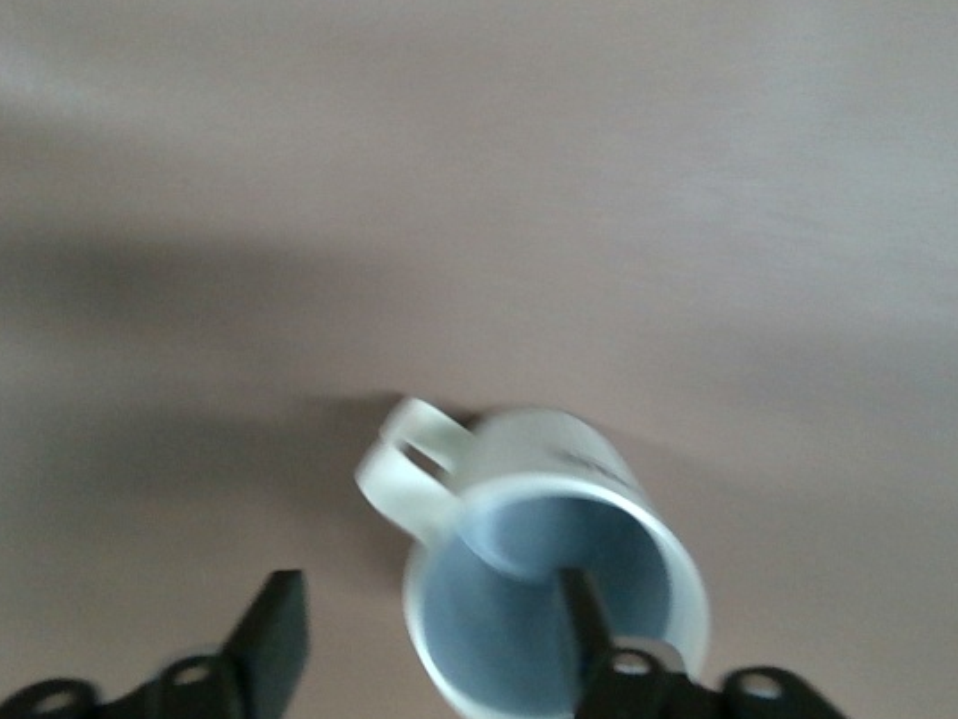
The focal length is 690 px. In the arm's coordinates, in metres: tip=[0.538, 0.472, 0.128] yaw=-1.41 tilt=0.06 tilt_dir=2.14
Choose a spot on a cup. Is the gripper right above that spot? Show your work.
Cup: pixel (498, 548)
Spot straight below the gripper: (445, 536)
Offset right in the image ~ 0.014 m
Offset up in the image ~ -0.034 m
Image right, in the arm's axes = (cos(yaw), sin(yaw)) = (cos(-1.41), sin(-1.41)) = (0.160, -0.987)
Image up, in the arm's axes = (-sin(yaw), cos(yaw)) = (0.987, 0.160)
Move = offset right * image right + offset up * image up = 0.014 * (0.160, -0.987) + (-0.034) * (0.987, 0.160) = (-0.031, -0.019) m
New position = tip + move = (0.538, 0.472) + (-0.031, -0.019) = (0.507, 0.453) m
Length of the move = sqrt((-0.031)**2 + (-0.019)**2) = 0.036 m
Lined up (within 0.02 m)? 0.036 >= 0.02, so no
